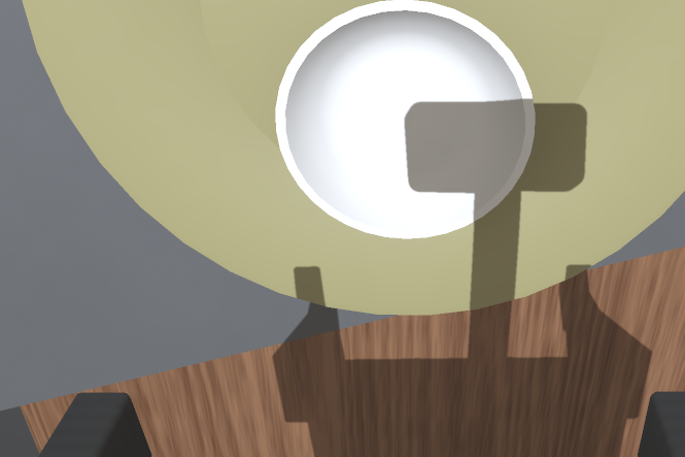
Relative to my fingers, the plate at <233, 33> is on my left.
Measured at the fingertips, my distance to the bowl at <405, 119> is 125 mm.
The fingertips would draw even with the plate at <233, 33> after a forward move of 130 mm.
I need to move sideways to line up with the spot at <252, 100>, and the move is 55 mm left.
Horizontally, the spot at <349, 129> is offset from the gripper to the left.
